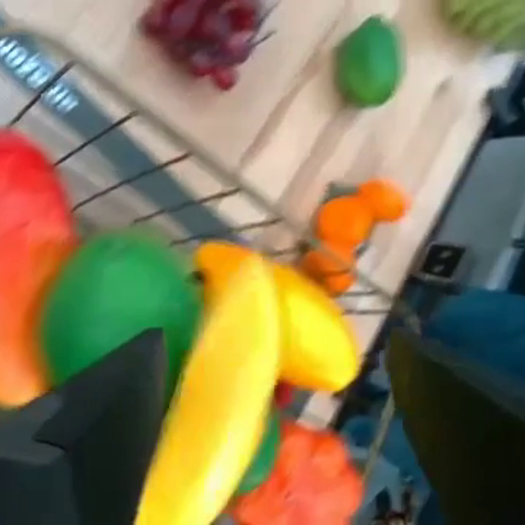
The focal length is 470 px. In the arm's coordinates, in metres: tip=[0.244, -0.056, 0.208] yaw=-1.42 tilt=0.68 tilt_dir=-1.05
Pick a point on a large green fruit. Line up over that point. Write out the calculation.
Large green fruit: at (126, 290)
Spot straight below the gripper: (133, 300)
Error right in the picture ~ -0.003 m
Error up in the picture ~ 0.003 m
Picture right, in the arm's axes = (cos(yaw), sin(yaw)) = (cos(-1.42), sin(-1.42)) = (0.150, -0.989)
Picture up, in the arm's axes = (-sin(yaw), cos(yaw)) = (0.989, 0.150)
Move = error right * picture right + error up * picture up = -0.003 * (0.150, -0.989) + 0.003 * (0.989, 0.150) = (0.003, 0.003) m
New position = tip + move = (0.244, -0.056) + (0.003, 0.003) = (0.247, -0.053) m
Length of the move = sqrt(0.003**2 + 0.003**2) = 0.004 m
Lined up to begin with (within 0.02 m)? 0.004 < 0.02, so yes
